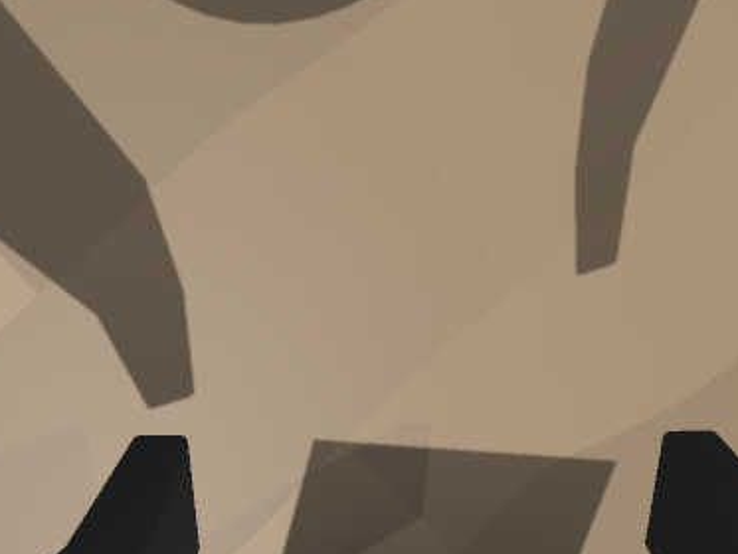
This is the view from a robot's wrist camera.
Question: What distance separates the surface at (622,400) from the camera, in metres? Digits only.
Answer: 0.175

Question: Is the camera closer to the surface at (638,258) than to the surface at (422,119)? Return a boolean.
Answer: False

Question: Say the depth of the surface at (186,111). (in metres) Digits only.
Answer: 0.125

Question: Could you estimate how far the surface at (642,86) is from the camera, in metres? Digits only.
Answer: 0.145

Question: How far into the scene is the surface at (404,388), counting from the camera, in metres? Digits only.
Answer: 0.157

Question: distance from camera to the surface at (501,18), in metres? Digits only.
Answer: 0.133

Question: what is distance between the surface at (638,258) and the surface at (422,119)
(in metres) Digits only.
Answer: 0.057

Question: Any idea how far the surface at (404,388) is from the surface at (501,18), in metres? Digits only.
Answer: 0.072

